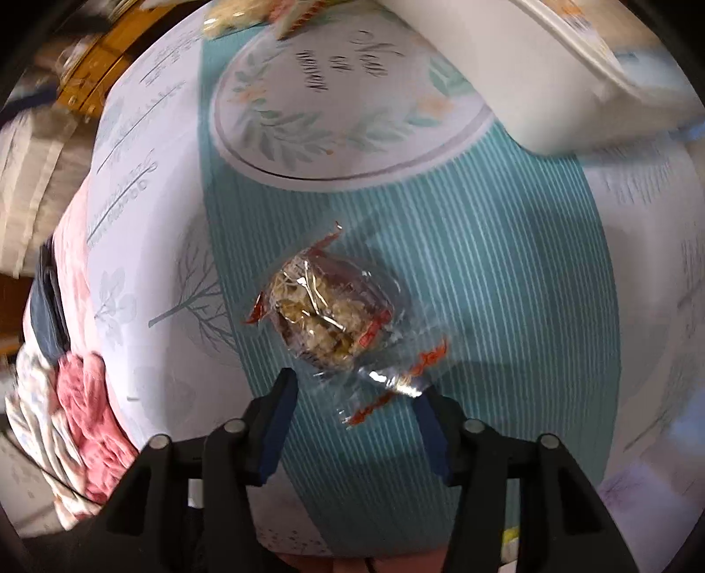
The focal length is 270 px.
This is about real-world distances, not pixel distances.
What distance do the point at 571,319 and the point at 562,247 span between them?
39mm

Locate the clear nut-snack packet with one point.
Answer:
[329,317]

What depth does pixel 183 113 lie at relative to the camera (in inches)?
5.70

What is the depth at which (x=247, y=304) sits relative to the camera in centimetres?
14.2

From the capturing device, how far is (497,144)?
0.109m

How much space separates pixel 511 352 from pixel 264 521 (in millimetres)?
221

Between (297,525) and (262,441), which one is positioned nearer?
(262,441)

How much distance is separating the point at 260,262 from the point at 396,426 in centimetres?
11.4

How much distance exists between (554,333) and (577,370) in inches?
1.22

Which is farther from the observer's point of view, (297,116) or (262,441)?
(297,116)

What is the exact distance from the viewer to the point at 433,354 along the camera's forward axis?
0.123 meters

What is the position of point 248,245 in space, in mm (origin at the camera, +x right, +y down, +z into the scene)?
(-58, -32, 139)

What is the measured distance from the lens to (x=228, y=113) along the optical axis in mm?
137

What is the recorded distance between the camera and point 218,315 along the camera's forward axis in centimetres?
14.7

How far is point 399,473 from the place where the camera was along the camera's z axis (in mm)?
134

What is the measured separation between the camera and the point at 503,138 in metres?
0.108

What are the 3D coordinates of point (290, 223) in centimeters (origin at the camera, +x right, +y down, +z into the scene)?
(-3.3, -4.2, 13.4)
